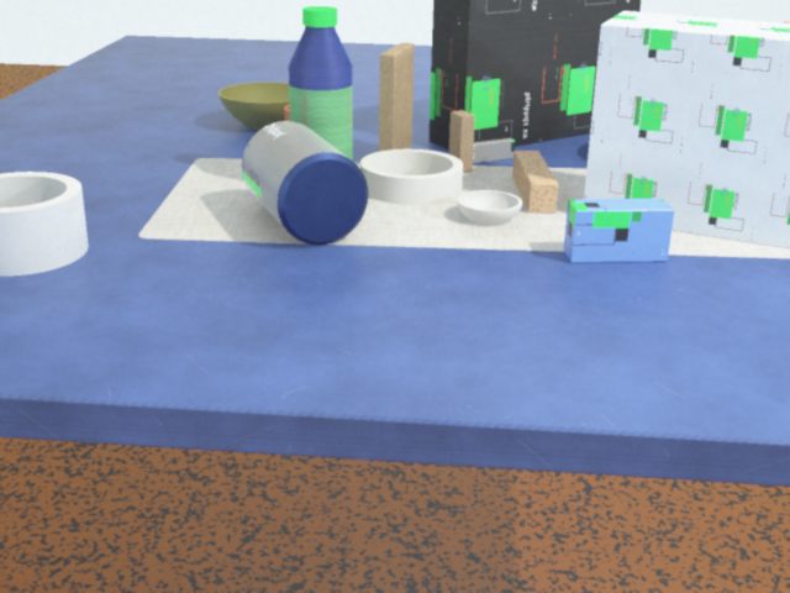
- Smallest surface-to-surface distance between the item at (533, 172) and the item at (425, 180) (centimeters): 5.2
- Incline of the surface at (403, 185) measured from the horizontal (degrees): 90
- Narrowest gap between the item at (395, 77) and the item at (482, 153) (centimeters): 5.8
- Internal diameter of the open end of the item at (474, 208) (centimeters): 4.9
